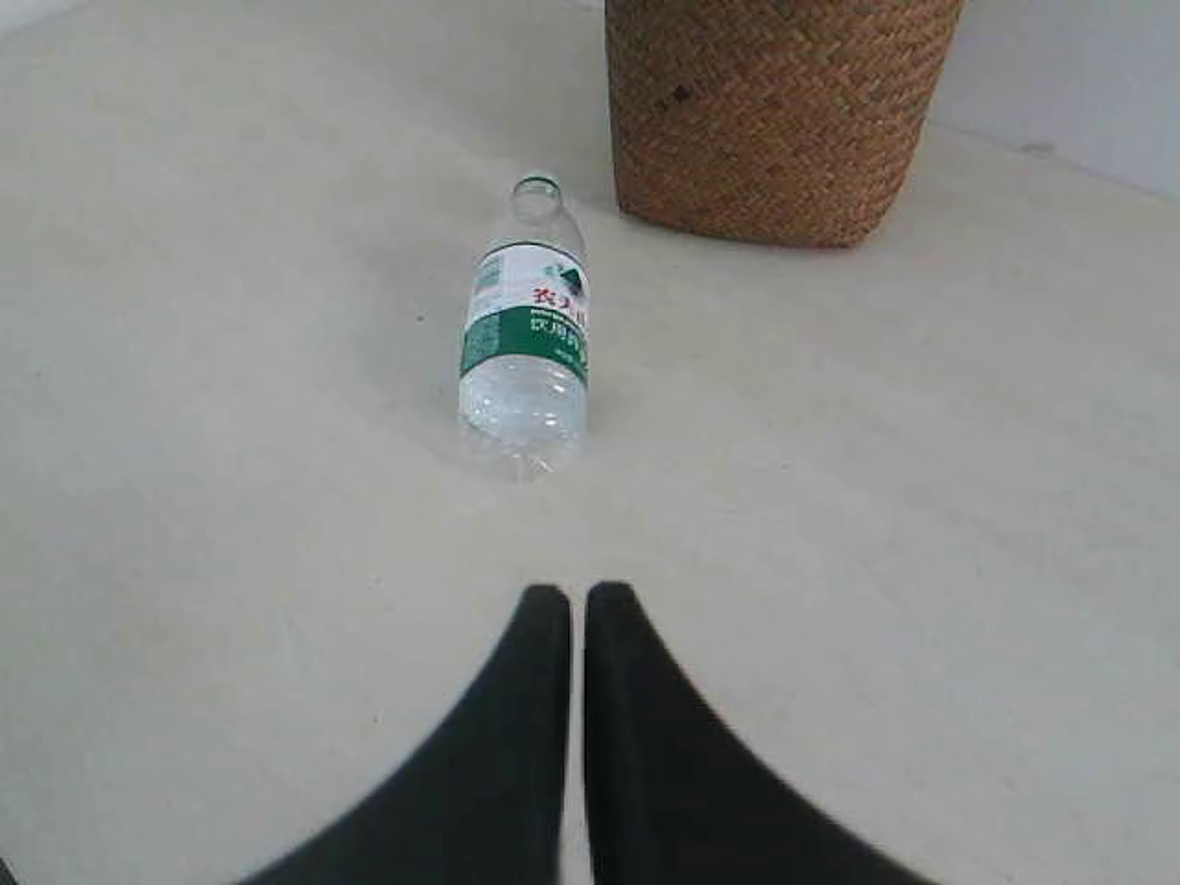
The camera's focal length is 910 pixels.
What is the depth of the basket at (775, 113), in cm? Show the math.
Real size ~ 17.8 cm
Opposite edges: (611, 124), (922, 124)
Size in pixels = 922 - 611 = 311 px
Distance = focal length * real size / size in pixels = 910 * 17.8 / 311 = 52.1 cm
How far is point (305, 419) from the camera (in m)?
0.488
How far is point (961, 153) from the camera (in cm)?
63.5
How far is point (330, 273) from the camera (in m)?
0.573
